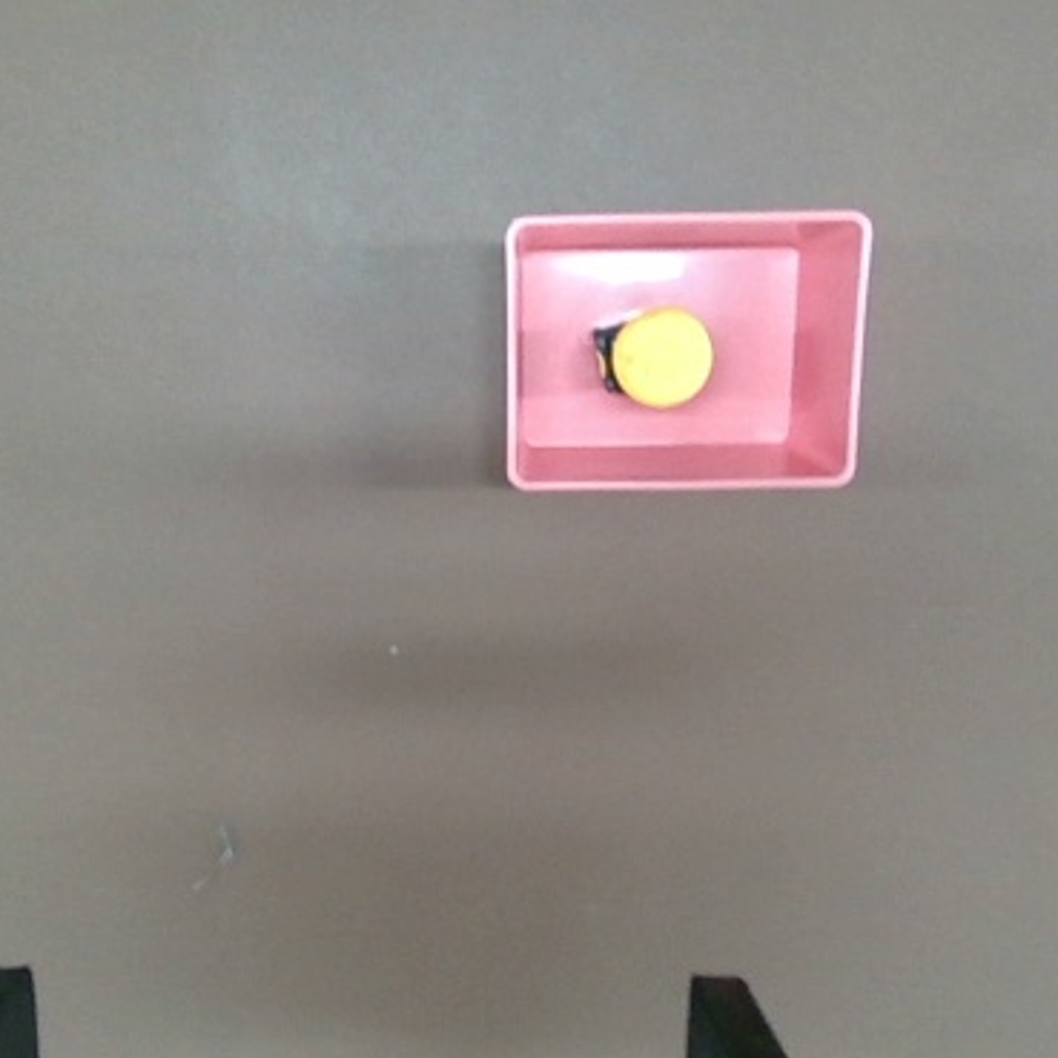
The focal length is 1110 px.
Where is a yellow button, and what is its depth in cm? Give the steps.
Position in the image: (663, 345)
Opposite edges: (617, 381), (709, 335)
Apparent span = √((709 - 617)² + (381 - 335)²) = 103 px
Actual span ≈ 4.0 cm
Distance = focal length · actual span / apparent span = 1110 · 4.0 / 103 = 43.1 cm
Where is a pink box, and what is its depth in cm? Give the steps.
Position in the image: (772, 282)
Opposite edges: (508, 351), (861, 351)
Apparent span = 861 - 508 = 353 px
Actual span ≈ 15.2 cm
Distance = focal length · actual span / apparent span = 1110 · 15.2 / 353 = 47.8 cm
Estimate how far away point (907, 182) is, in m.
0.50
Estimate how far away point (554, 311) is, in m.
0.51
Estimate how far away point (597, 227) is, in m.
0.45
